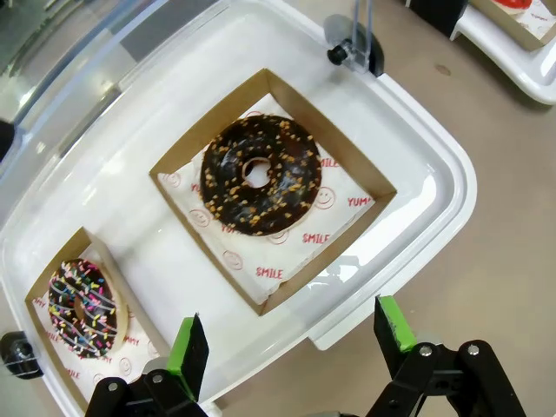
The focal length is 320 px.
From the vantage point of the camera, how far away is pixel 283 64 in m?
0.252

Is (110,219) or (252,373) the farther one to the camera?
(110,219)

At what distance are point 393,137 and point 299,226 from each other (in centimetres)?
10.0

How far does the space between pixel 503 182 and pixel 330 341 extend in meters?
0.199

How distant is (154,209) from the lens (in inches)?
10.13

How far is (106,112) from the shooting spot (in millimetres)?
279

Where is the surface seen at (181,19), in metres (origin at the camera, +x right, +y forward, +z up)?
(-0.094, 0.254, 0.187)

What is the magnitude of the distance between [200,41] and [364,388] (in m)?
0.350

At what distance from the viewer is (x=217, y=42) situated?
10.65 inches

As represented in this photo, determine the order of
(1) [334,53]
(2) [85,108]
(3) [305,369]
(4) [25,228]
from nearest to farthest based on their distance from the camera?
(1) [334,53] < (3) [305,369] < (2) [85,108] < (4) [25,228]

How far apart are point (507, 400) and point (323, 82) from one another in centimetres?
24.3

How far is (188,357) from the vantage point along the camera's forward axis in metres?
0.114

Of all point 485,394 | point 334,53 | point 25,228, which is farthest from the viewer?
point 25,228

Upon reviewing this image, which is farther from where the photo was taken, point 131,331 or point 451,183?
point 131,331

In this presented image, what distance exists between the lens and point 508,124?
22.9 centimetres

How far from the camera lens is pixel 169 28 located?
10.01 inches

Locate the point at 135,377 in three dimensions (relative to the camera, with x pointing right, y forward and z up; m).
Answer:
(-0.130, 0.240, -0.151)

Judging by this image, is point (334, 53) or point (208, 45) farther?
point (208, 45)

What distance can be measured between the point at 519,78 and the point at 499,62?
0.077ft

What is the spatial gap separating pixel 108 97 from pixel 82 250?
15.2cm

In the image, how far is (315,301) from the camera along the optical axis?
22.2 centimetres

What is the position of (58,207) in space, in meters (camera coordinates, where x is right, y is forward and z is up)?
(-0.232, 0.276, 0.006)

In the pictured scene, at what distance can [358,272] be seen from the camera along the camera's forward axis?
0.724 ft
